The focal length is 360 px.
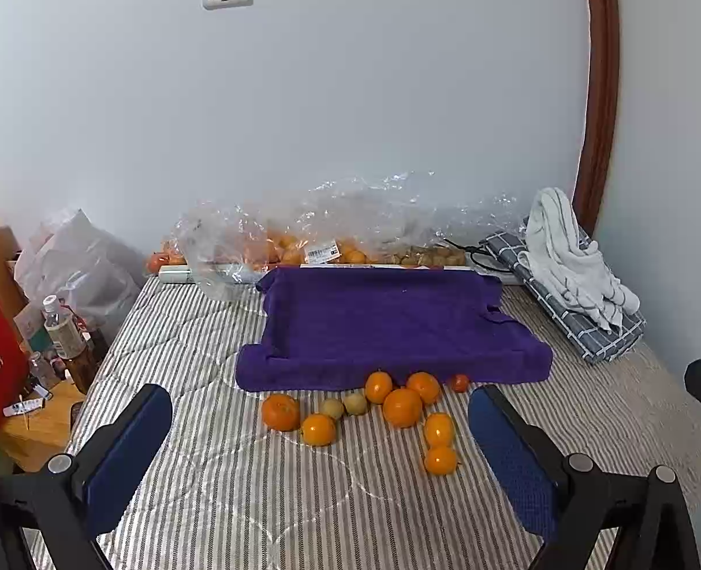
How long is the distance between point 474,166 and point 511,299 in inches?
11.25

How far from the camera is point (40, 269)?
44.0 centimetres

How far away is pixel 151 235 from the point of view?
0.654 metres

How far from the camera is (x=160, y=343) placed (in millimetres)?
441

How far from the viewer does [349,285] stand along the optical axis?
1.851ft

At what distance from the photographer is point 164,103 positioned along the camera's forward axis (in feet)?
1.715

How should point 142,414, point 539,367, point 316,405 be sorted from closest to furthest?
point 142,414 → point 316,405 → point 539,367

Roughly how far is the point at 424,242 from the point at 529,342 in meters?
0.282

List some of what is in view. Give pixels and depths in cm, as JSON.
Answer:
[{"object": "purple towel-lined tray", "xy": [384, 323], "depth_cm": 50.5}, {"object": "small red fruit", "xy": [459, 382], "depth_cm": 40.1}, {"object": "folded grey checked cloth", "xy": [585, 339], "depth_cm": 45.2}]

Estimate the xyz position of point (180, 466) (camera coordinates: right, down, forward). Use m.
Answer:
(-0.167, 0.183, 0.292)

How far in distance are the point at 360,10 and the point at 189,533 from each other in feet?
2.521

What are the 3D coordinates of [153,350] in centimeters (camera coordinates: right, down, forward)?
(-26.8, 9.0, 42.7)

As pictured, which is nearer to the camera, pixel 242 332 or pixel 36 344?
pixel 242 332

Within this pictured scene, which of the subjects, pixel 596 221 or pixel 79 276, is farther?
pixel 596 221

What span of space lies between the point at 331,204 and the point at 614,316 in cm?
54.9

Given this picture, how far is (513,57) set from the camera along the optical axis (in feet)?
1.833

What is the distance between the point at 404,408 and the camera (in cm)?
34.7
